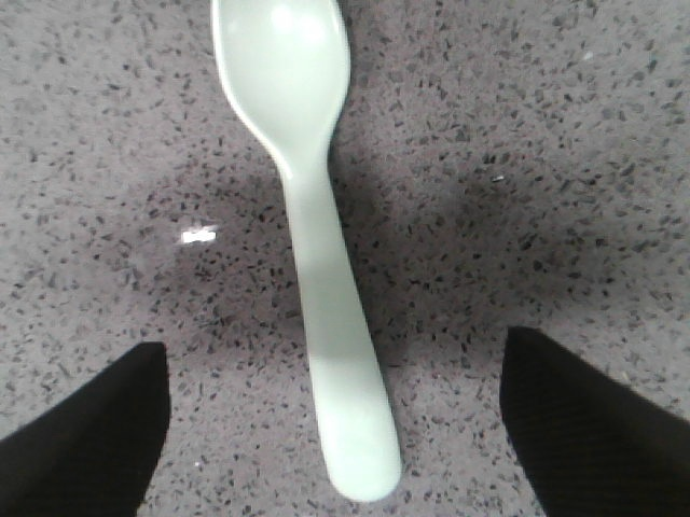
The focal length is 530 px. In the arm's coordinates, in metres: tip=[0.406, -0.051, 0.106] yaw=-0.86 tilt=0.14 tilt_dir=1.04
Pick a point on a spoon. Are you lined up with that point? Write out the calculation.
Spoon: pixel (281, 49)
Spot straight below the gripper: (337, 325)
Error right in the picture ≈ -0.014 m
Error up in the picture ≈ 0.071 m
Picture right, in the arm's axes = (cos(yaw), sin(yaw)) = (cos(-0.86), sin(-0.86)) = (0.652, -0.758)
Picture up, in the arm's axes = (-sin(yaw), cos(yaw)) = (0.758, 0.652)
Move = error right × picture right + error up × picture up = -0.014 × (0.652, -0.758) + 0.071 × (0.758, 0.652) = (0.045, 0.057) m
Goal = tip + move = (0.406, -0.051) + (0.045, 0.057) = (0.451, 0.006) m
Length of the move = √(0.045² + 0.057²) = 0.073 m
Lined up (within 0.02 m)? 0.073 ≥ 0.02, so no
